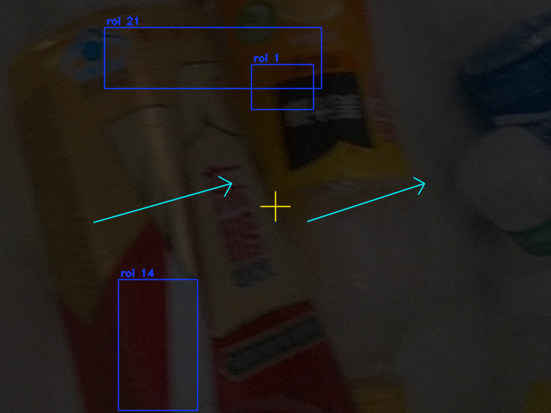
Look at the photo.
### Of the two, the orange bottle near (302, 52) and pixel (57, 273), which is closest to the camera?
Pixel (57, 273).

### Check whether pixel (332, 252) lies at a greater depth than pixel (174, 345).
Yes.

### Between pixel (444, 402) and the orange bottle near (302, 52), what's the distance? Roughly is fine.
Approx. 0.17 meters.

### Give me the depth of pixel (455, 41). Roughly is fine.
Approx. 0.37 meters.

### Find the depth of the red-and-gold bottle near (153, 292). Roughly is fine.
Approx. 0.18 meters.

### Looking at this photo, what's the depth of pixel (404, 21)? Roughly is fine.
Approx. 0.37 meters.

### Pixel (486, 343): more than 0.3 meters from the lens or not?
Yes.

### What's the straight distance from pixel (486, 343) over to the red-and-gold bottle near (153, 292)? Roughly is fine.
Approx. 0.22 meters.

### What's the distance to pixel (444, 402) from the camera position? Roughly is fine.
Approx. 0.33 meters.

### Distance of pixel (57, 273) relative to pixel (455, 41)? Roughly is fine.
Approx. 0.25 meters.

